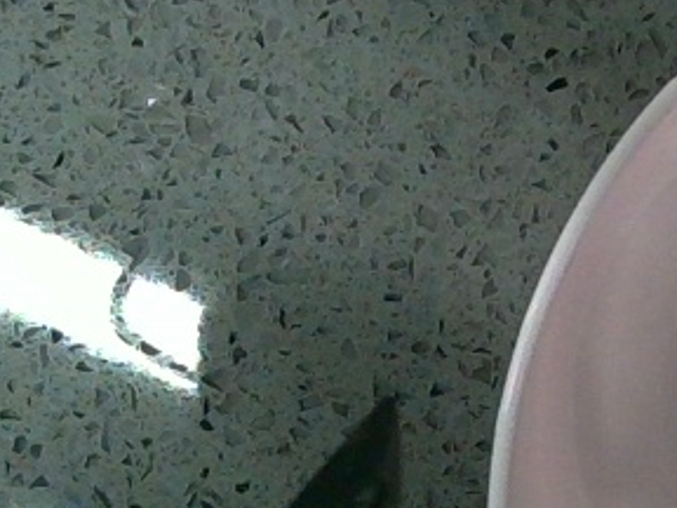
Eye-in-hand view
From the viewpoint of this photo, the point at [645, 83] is 12.4 centimetres away.
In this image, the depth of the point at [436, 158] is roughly 12.6 centimetres.
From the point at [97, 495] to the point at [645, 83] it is 9.3 centimetres.
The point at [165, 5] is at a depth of 12.7 centimetres.
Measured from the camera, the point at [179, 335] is 13.0 centimetres away.
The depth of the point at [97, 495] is 13.3 centimetres.
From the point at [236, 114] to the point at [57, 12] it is 2.6 centimetres.
